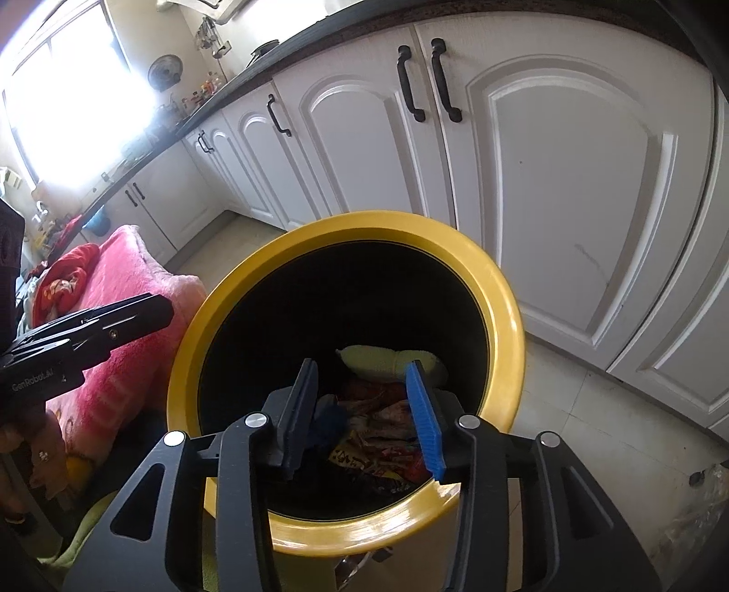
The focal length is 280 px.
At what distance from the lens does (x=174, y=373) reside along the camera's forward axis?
19.6cm

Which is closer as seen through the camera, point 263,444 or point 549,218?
point 263,444

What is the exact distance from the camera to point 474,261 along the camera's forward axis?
0.580 feet

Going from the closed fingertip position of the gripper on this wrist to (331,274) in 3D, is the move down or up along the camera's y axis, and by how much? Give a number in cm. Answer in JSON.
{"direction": "up", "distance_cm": 6.1}

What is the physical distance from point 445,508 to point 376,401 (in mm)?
259

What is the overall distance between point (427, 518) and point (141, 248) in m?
0.602

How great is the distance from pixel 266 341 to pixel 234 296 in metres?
0.063

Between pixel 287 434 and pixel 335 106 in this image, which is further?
pixel 335 106

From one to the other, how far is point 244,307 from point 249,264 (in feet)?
0.144

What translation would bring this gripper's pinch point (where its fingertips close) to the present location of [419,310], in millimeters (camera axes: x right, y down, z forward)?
(54, -25, 141)

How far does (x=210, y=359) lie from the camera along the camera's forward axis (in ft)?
0.748

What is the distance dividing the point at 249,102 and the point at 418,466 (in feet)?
2.905

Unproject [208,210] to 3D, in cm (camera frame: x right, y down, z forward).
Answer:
(-99.5, -57.5, 155.2)

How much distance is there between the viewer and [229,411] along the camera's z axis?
22.4 cm

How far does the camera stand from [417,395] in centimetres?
10.1

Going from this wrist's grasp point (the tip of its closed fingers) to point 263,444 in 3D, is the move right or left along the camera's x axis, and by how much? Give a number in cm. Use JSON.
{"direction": "left", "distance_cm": 3.0}

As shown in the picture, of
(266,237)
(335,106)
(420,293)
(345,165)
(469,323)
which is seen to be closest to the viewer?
(469,323)

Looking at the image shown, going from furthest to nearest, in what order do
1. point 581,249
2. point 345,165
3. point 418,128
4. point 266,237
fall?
point 266,237, point 345,165, point 418,128, point 581,249

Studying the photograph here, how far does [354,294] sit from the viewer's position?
0.297m

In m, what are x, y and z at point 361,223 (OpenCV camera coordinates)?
(-0.001, -0.068, 0.248)

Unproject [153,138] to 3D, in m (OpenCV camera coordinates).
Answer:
(-1.534, -1.181, 1.361)

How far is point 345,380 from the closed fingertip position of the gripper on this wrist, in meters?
0.265

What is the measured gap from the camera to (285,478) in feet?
0.212

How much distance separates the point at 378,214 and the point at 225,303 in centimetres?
16.8

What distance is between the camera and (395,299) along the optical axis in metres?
0.282

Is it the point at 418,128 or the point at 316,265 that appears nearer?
the point at 316,265

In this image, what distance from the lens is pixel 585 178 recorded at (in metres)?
0.241
